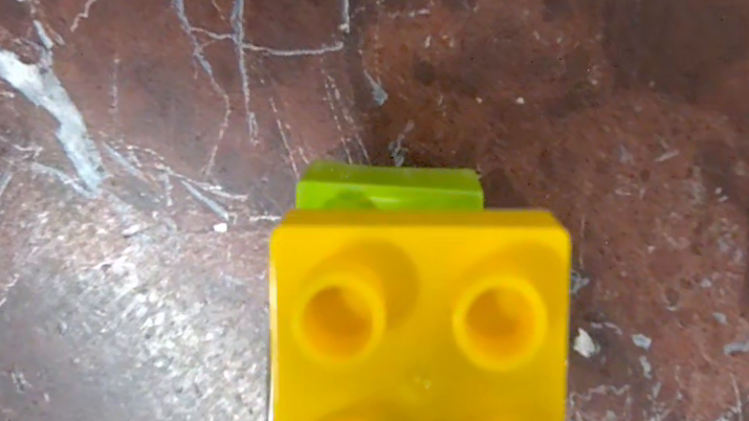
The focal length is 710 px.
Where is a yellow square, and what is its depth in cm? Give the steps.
Location: (415, 301)
Endpoints: (271, 371), (566, 371)
Size in the image = 566 − 271 = 295 px
Actual size ≈ 3.1 cm
Depth = focal length × actual size ÷ size in the image = 710 × 3.1 ÷ 295 = 7.5 cm
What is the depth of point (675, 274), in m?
0.160
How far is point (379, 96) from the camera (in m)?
0.155
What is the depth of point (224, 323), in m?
0.163
